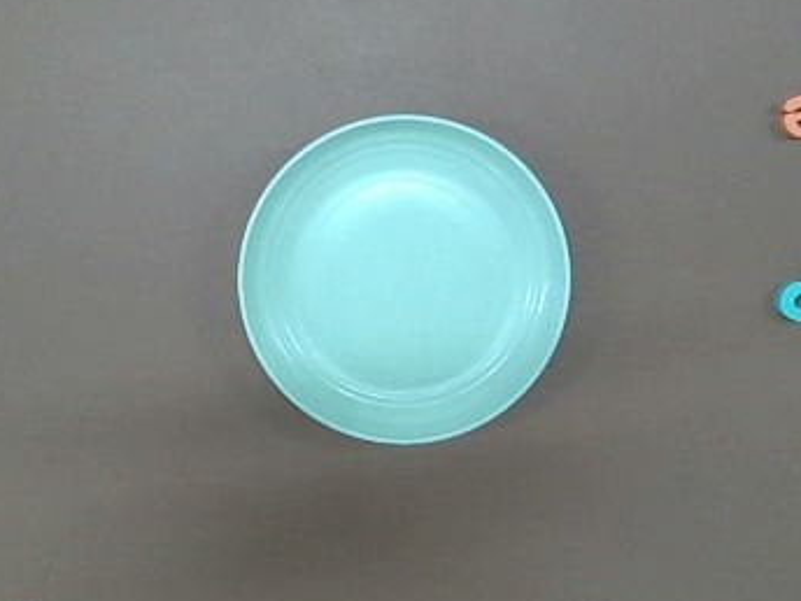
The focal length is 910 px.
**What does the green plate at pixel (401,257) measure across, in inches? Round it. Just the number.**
8

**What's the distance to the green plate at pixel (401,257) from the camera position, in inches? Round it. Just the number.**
22

